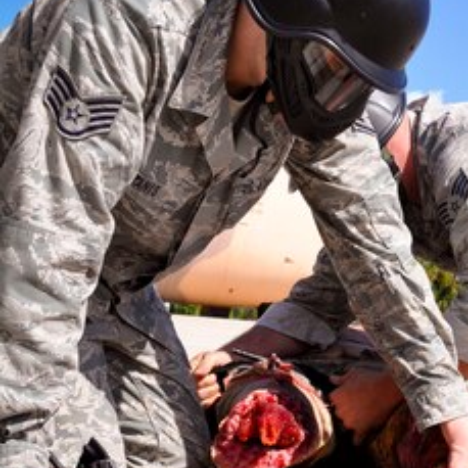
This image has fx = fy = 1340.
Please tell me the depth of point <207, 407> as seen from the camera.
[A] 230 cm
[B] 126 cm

[A]

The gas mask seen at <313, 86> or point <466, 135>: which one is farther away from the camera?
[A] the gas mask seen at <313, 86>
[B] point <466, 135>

[B]

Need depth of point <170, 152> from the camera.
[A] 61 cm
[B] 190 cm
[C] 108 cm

[B]

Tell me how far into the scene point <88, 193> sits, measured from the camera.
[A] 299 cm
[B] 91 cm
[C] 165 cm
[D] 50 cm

[C]

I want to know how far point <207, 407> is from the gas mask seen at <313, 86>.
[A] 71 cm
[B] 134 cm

[A]

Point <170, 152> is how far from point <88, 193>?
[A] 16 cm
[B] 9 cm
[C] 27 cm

[C]

